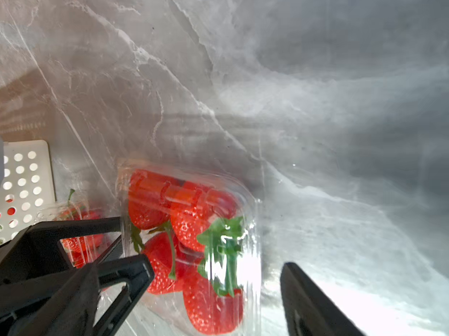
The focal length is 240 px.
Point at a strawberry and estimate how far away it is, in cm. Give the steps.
Pixel: (214, 312)
Opposite edges: (183, 291), (240, 321)
Apparent size = √((240 - 183)² + (321 - 291)²) = 64 px
Real size ≈ 3.7 cm
Depth = focal length × real size / apparent size = 240 × 3.7 / 64 = 13.9 cm
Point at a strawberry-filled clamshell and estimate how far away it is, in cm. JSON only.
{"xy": [188, 212], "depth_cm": 14.1}
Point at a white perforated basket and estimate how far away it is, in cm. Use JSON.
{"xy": [11, 206], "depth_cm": 30.1}
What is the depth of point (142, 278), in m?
0.14
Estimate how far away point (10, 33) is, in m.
0.38
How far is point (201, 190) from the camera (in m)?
0.14
